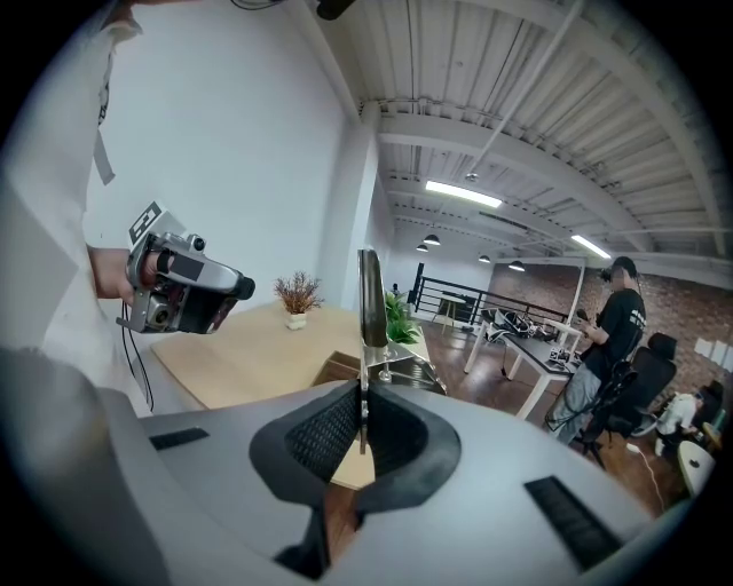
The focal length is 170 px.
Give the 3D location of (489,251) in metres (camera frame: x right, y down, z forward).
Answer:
(4.031, -1.375, 4.739)

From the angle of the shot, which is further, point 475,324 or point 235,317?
point 475,324

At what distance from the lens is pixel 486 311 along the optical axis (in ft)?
5.956

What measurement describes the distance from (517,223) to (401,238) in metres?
3.037

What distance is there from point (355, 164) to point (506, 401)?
9.832 feet

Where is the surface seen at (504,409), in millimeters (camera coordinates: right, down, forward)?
(1431, 1169, 1270)

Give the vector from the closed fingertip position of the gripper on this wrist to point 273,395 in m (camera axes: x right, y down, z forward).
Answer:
(-0.236, 0.221, 0.292)

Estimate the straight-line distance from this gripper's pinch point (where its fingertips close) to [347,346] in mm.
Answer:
673

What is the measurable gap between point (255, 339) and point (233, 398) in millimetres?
328

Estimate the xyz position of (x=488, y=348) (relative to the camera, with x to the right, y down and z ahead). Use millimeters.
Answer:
(2369, 1031, 2789)

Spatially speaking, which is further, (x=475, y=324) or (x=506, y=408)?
(x=475, y=324)

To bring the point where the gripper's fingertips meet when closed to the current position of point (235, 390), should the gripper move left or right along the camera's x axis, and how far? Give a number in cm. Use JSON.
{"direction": "left", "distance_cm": 33.8}

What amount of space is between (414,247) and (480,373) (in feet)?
12.482

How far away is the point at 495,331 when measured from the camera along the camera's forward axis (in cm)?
144.3

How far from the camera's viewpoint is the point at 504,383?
170.5 cm

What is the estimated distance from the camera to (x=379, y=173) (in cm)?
305.0

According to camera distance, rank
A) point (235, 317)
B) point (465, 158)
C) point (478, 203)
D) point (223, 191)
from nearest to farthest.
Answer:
point (223, 191)
point (235, 317)
point (465, 158)
point (478, 203)

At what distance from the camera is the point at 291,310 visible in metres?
0.767

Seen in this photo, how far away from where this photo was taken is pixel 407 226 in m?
4.782

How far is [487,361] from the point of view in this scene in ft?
7.514

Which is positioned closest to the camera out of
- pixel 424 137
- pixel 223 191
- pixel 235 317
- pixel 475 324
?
pixel 223 191

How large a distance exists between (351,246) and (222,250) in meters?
1.210

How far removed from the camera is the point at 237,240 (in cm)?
75.4

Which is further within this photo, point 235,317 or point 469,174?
point 469,174

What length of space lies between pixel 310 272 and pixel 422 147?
7.890ft

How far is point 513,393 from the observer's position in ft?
4.965

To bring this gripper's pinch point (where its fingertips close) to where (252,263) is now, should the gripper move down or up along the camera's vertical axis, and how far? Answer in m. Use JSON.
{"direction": "up", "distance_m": 0.229}
